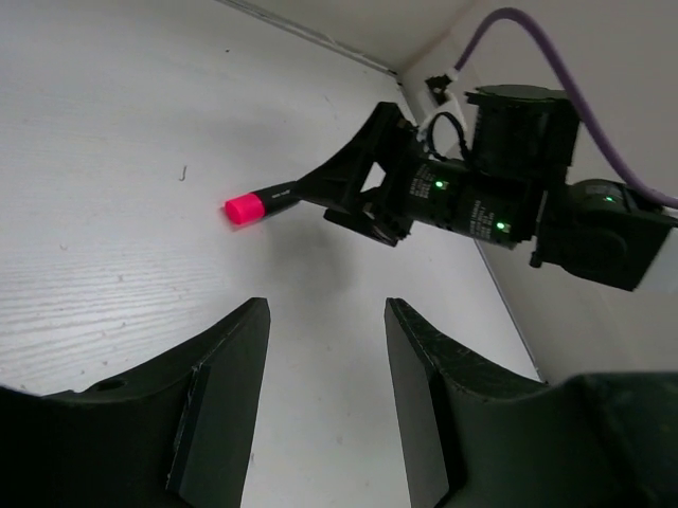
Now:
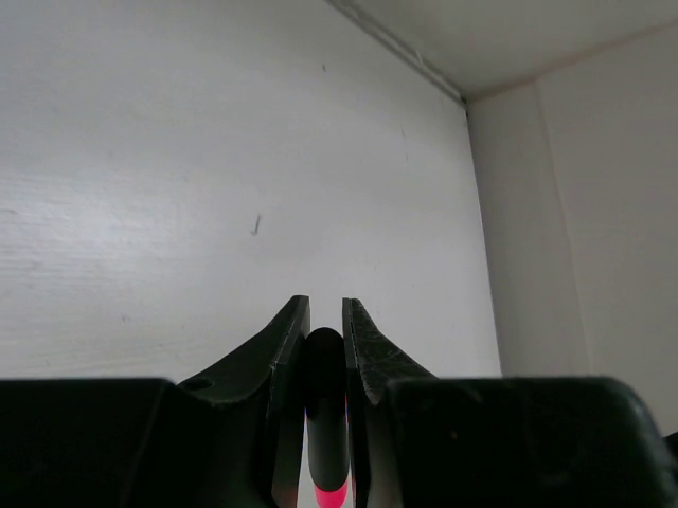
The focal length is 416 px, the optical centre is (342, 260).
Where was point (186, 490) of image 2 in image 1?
on the gripper
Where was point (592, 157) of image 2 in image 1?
[521, 80]
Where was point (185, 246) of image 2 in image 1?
[113, 189]
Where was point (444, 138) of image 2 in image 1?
[377, 103]
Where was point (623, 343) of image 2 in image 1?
hidden
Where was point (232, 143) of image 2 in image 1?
[145, 110]
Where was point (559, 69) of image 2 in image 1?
[467, 17]
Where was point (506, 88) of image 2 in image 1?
[428, 51]
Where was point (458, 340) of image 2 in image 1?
[439, 274]
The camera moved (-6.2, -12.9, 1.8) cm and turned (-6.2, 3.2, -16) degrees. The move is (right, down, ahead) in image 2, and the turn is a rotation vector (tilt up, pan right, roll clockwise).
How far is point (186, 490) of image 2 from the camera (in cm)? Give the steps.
In image 1: it moves with the camera, so can't triangulate
Depth by eye ≈ 4.2 cm
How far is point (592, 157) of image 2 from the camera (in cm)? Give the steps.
In image 1: (521, 80)
Lens distortion: small
Corrected for the turn = (521, 80) rotated by (6.2, -3.2, 16) degrees = (551, 86)
Disparity in y = 86 - 157 = -71 px
Pixels from centre = 86 - 260 = -174 px
Depth = (focal length · move down - pixels from centre · move ahead) / disparity = (416 · (-12.9) - (-174) · 1.8) / (-71) = (-5366.4 - (-313.2)) / (-71) = -5053.2 / (-71) = 71.2 cm
